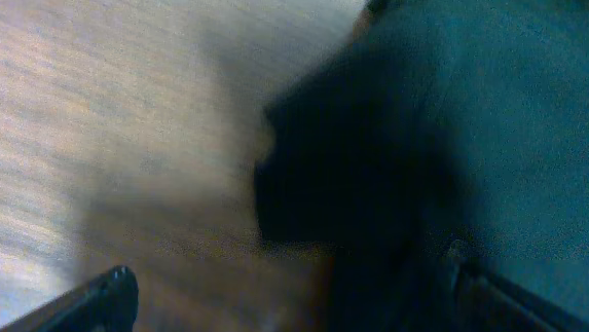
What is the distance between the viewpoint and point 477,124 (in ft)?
0.497

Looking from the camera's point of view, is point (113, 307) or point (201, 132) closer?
point (113, 307)

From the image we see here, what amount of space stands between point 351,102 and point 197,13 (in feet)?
0.246

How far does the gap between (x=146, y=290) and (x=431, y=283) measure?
10.5 centimetres

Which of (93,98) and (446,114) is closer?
(93,98)

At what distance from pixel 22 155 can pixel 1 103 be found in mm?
21

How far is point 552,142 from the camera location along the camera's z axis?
15.7 cm

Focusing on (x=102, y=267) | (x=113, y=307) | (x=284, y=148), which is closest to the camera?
(x=113, y=307)

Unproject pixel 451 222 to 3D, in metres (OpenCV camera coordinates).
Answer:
(0.065, 0.024, 0.140)

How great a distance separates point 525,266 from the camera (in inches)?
5.63

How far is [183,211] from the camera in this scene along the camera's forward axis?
120 mm

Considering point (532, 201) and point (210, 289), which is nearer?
point (210, 289)

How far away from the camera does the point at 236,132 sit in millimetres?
131

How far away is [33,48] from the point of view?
0.121 m

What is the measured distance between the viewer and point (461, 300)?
93 mm

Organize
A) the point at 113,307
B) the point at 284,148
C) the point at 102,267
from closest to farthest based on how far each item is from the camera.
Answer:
1. the point at 113,307
2. the point at 102,267
3. the point at 284,148

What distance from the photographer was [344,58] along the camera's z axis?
0.147 meters

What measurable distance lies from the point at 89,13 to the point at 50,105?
0.133 feet

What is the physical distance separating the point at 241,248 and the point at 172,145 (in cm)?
4.6

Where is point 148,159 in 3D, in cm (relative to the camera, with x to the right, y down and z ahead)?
(-5.4, -0.2, 12.1)

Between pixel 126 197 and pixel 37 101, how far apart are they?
1.88 inches

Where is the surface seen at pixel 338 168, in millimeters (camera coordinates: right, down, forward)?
(18, 1, 136)

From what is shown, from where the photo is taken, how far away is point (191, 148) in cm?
12.6
